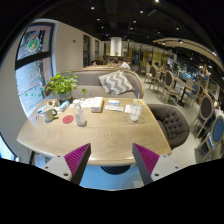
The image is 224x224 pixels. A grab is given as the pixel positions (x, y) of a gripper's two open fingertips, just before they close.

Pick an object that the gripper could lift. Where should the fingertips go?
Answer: [[72, 107], [82, 105]]

